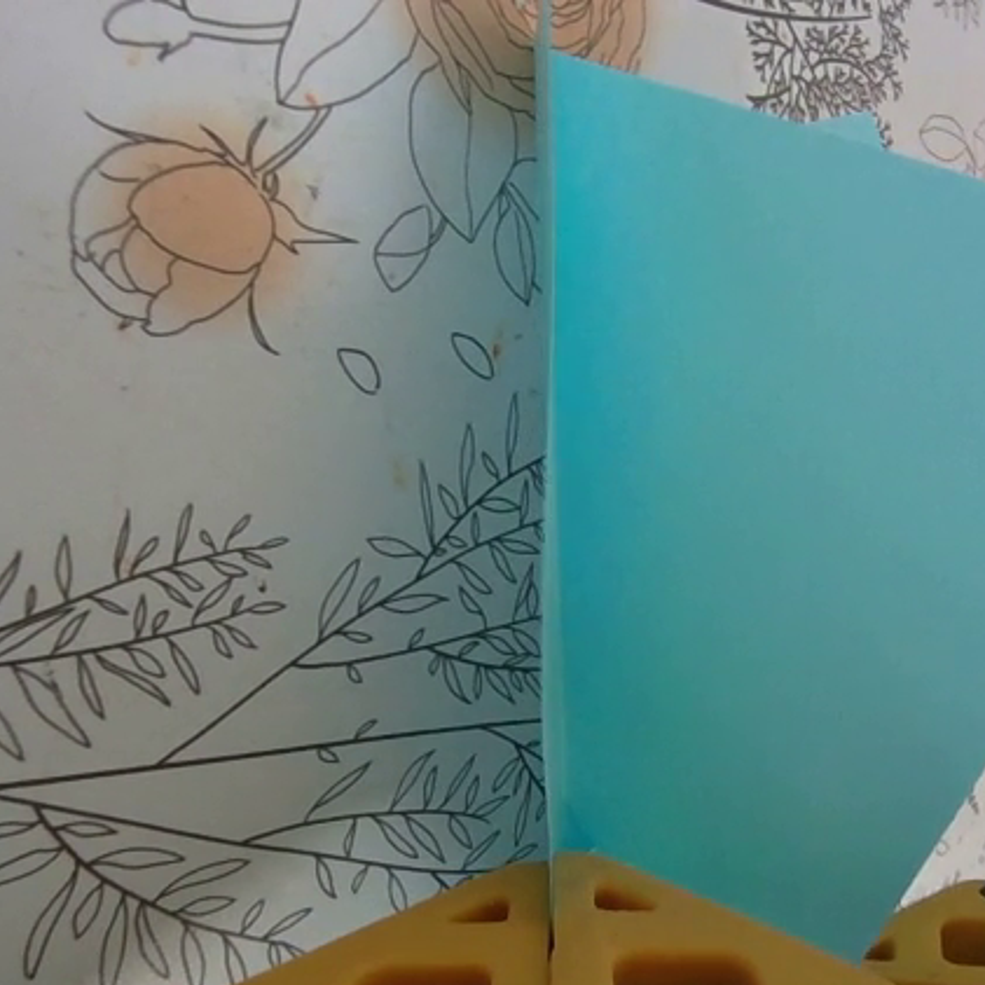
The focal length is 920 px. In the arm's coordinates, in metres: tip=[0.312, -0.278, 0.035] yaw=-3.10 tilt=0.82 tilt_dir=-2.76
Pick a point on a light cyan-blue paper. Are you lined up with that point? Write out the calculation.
Light cyan-blue paper: pixel (878, 396)
Going straight down, the gripper lands at: (402, 824)
Gap right in the image ≈ 0.058 m
Gap up in the image ≈ 0.049 m
Image right, in the arm's axes = (cos(yaw), sin(yaw)) = (cos(-3.10), sin(-3.10)) = (-0.999, -0.042)
Image up, in the arm's axes = (-sin(yaw), cos(yaw)) = (0.042, -0.999)
Move = gap right · image right + gap up · image up = 0.058 · (-0.999, -0.042) + 0.049 · (0.042, -0.999) = (-0.056, -0.051) m
Goal = tip + move = (0.312, -0.278) + (-0.056, -0.051) = (0.256, -0.329) m
Distance to move = √((-0.056)² + (-0.051)²) = 0.076 m
Lined up (within 0.02 m)? 0.076 ≥ 0.02, so no
